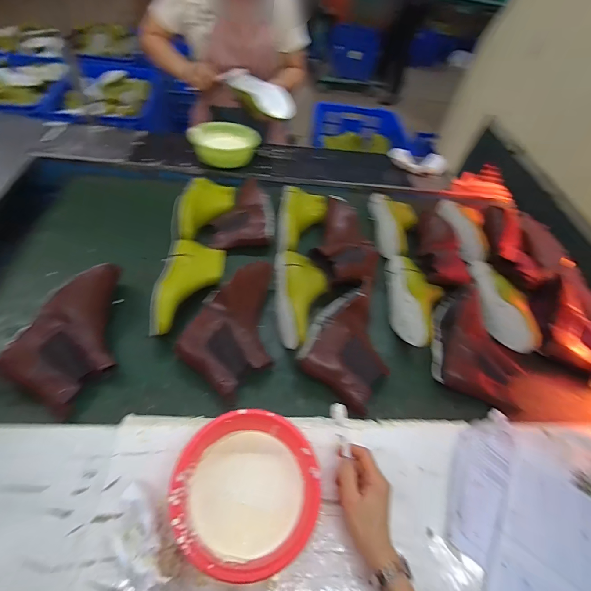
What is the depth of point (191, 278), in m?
0.661
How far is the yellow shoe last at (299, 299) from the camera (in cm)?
70.7
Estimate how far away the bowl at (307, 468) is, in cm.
45.2
